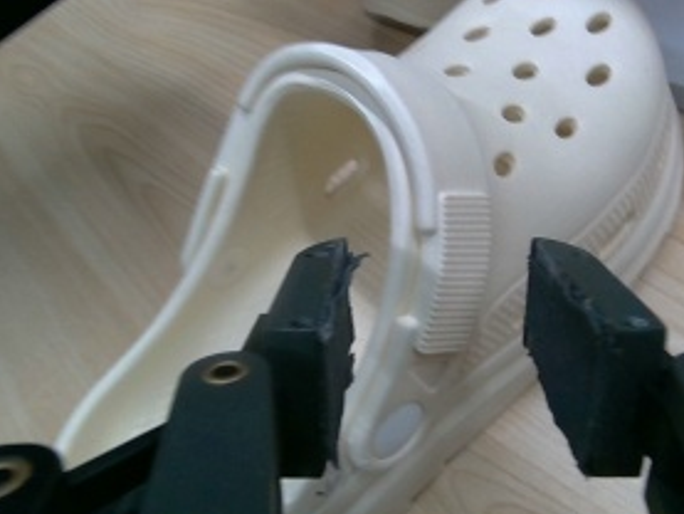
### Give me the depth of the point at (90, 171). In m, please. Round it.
0.32 m

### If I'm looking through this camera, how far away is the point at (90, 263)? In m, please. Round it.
0.28 m

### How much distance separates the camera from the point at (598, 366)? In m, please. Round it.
0.07 m

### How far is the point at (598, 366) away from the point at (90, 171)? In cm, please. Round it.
31 cm

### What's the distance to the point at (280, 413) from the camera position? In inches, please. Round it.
3 in

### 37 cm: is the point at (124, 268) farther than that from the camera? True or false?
False

